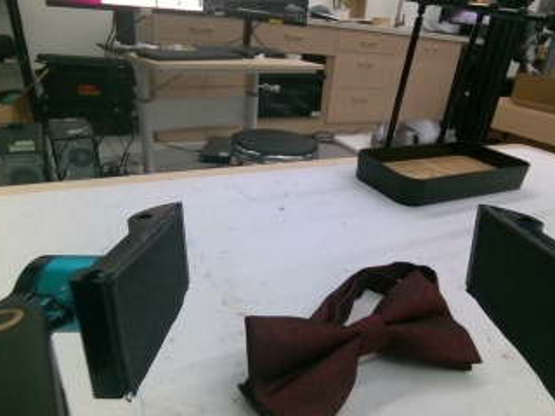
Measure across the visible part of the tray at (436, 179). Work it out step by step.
Physical span ≈ 20.0 cm
Opposite edges: (360, 179), (527, 167)
Span in pixels = √((527 - 360)² + (179 - 167)²) = 167 px
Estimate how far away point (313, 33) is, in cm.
263.9
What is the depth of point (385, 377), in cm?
18.7
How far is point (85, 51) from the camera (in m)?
2.52
